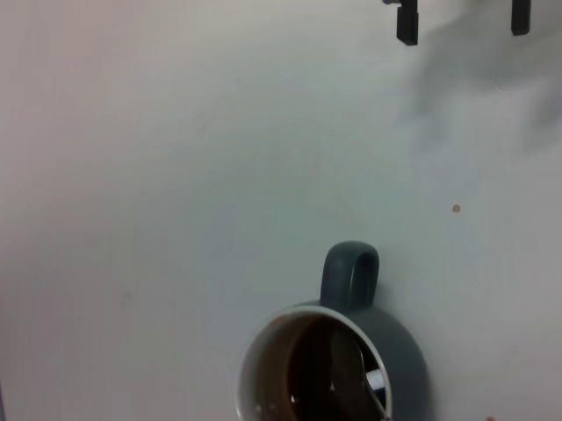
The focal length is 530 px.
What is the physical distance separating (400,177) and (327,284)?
0.10 m

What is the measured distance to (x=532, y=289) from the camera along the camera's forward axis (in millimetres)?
301

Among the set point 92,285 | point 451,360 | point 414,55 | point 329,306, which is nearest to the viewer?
point 329,306

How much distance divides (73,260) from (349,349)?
24.4cm

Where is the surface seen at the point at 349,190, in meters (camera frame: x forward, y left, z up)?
(0.356, -0.049, 0.015)

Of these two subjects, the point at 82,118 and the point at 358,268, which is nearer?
the point at 358,268

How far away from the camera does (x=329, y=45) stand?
383 millimetres

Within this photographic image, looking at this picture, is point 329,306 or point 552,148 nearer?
point 329,306

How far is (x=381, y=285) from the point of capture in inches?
13.19

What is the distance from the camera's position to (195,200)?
1.322 ft

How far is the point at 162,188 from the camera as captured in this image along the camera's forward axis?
417mm

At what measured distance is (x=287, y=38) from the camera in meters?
0.40

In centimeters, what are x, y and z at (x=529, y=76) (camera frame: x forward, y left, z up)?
(32.4, -15.3, 8.2)

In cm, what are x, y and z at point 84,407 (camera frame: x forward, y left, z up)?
(40.7, 14.3, -14.7)

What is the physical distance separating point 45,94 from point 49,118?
0.03 metres

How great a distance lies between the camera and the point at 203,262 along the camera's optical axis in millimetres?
390

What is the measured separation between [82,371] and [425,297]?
0.26 metres

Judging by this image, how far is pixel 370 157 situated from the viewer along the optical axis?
35.4 cm

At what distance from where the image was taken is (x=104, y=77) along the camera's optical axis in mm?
465

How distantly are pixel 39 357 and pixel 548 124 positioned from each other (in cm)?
40.4

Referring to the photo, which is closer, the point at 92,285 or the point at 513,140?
the point at 513,140

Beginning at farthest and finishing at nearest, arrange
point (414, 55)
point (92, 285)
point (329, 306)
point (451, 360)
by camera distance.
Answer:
point (92, 285) > point (414, 55) > point (451, 360) > point (329, 306)

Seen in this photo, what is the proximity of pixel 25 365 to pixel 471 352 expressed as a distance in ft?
1.13
